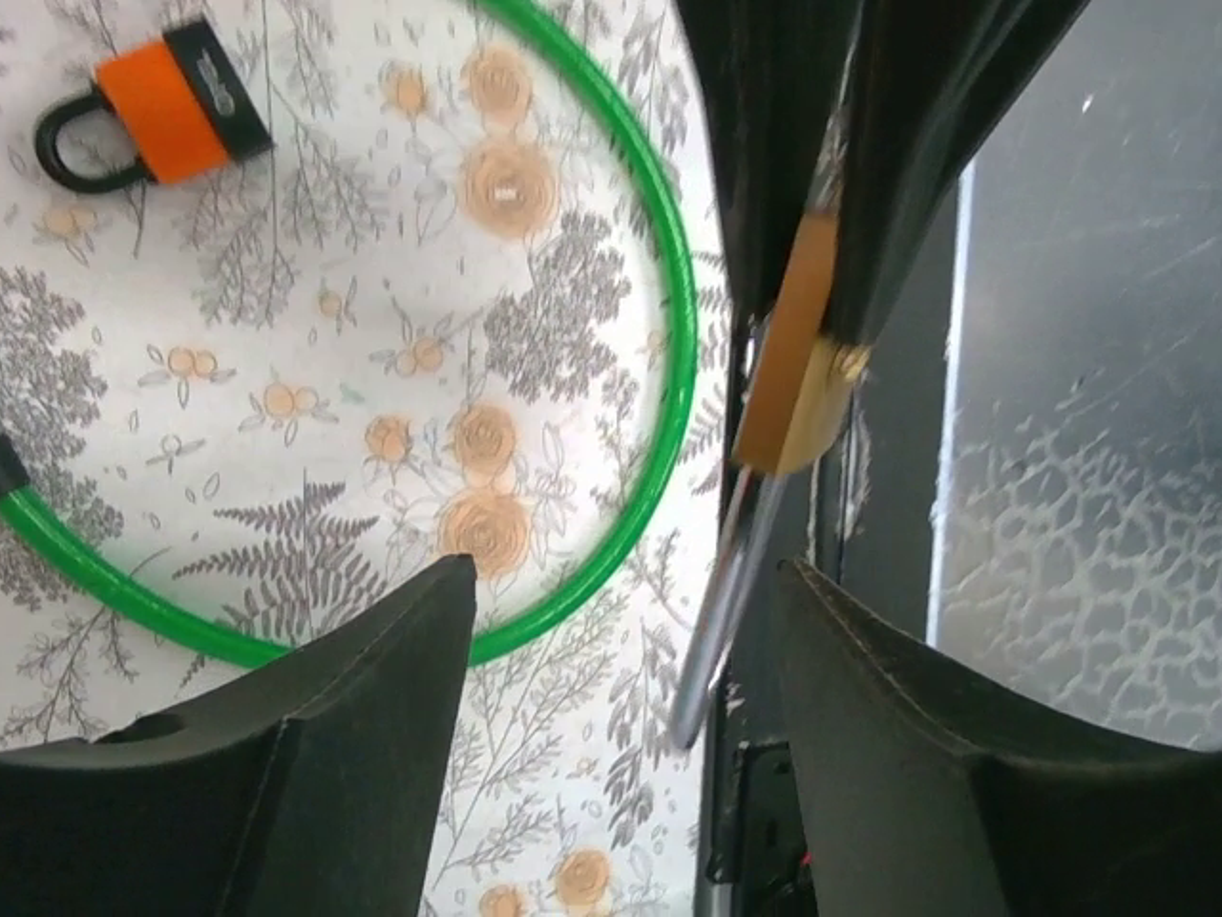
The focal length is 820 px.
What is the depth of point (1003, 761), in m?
0.06
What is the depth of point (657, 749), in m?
0.40
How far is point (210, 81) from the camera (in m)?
0.28
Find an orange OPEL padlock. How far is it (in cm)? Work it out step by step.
Position in the image: (168, 86)
Opposite edges: (48, 175), (239, 79)
Apparent size = √((239 − 48)² + (175 − 79)²) = 214 px
Real size ≈ 7.3 cm
Distance = focal length × real size / apparent size = 820 × 7.3 / 214 = 28.0 cm
